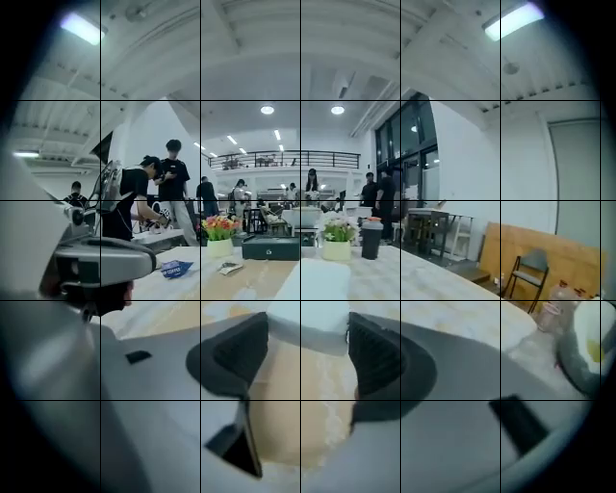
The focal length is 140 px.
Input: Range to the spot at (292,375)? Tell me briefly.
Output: The spot at (292,375) sits 5.9 inches from the camera.
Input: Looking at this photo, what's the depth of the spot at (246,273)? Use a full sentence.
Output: As far as I can tell, the spot at (246,273) is 17.4 inches from the camera.
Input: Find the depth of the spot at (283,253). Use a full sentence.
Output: The spot at (283,253) lies at roughly 22.2 inches from the camera.
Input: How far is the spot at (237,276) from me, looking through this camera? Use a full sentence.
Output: The spot at (237,276) appears at a camera distance of 16.4 inches.
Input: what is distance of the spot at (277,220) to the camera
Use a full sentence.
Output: Relative to the camera, the spot at (277,220) sits at a depth of 85.8 inches.
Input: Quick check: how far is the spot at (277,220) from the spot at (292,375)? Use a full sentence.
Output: The 3D distance between the spot at (277,220) and the spot at (292,375) comes to 84.1 inches.
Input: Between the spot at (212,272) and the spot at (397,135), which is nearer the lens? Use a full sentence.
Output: Looking at the spot at (397,135) and the spot at (212,272), what sits nearer the lens is the spot at (212,272).
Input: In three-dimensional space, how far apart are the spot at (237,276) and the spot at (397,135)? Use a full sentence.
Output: distance from the spot at (237,276) to the spot at (397,135) is roughly 246.7 inches
